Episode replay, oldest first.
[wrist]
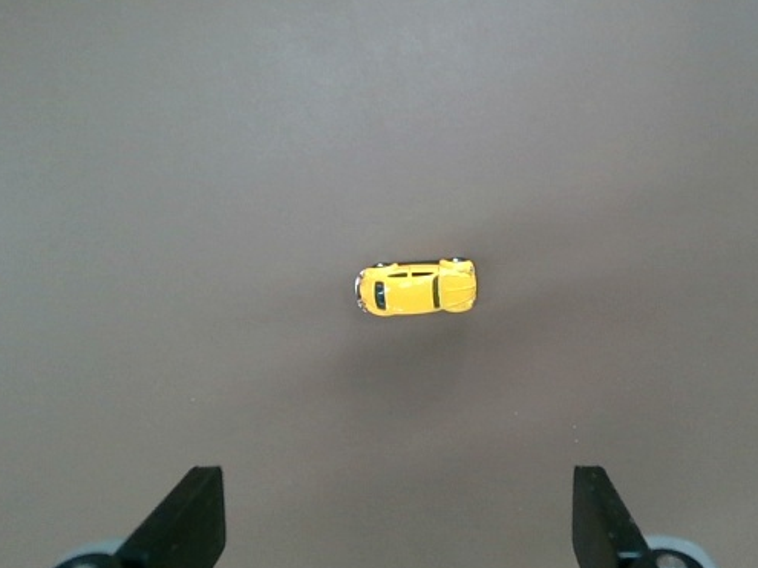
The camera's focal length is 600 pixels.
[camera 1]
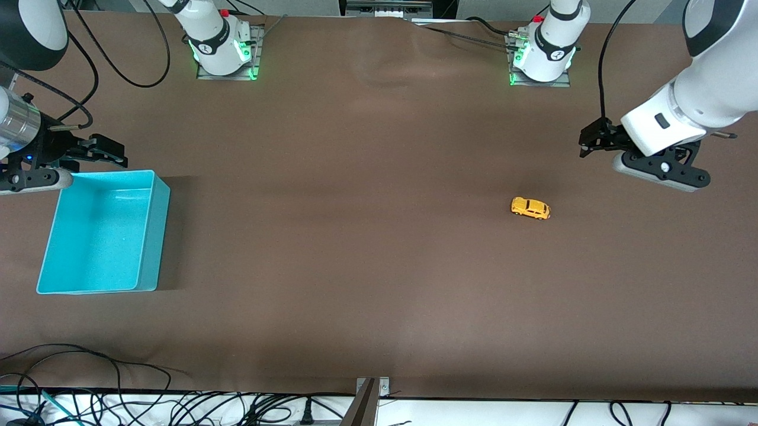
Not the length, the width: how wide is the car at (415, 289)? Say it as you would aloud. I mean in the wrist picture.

Five centimetres.

